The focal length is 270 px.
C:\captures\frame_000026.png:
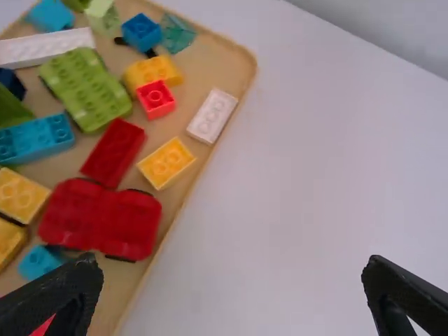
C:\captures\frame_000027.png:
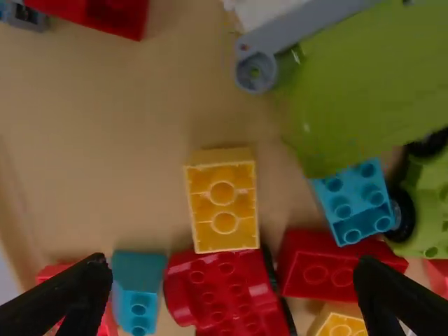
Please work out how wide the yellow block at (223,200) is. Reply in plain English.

That'd be about 0.032 metres.

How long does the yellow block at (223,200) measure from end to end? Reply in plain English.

That's around 0.051 metres.

